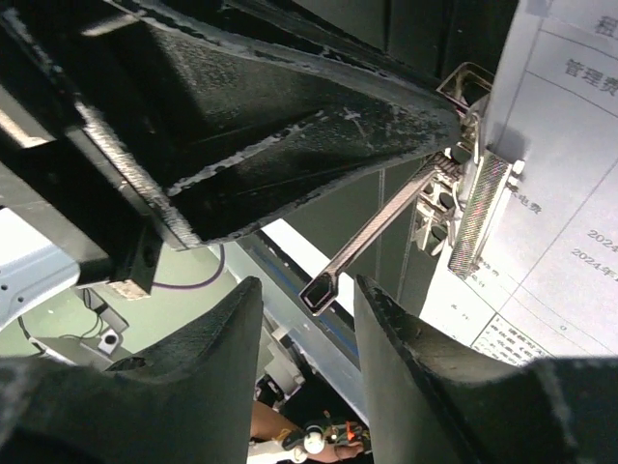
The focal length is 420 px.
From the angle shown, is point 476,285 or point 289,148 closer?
point 289,148

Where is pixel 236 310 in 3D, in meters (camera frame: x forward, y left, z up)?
(0.105, 0.018, -0.020)

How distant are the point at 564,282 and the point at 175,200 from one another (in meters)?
0.117

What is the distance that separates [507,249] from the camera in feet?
0.453

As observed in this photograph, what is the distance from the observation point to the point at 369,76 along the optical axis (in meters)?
0.098

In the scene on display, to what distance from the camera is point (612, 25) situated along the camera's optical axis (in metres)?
0.074

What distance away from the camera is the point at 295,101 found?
10.2cm

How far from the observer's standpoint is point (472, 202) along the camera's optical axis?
134 millimetres

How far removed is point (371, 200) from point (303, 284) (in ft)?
0.882

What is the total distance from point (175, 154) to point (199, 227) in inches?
0.85

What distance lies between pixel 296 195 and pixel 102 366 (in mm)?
1009

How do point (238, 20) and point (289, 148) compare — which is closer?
point (238, 20)

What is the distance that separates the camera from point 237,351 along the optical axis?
0.094 m

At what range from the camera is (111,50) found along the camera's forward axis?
0.090m

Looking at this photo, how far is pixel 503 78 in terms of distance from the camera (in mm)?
98

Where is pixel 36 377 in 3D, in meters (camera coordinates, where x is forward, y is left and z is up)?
(0.033, 0.022, -0.012)

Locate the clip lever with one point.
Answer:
(374, 233)

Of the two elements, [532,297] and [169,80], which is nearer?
[169,80]
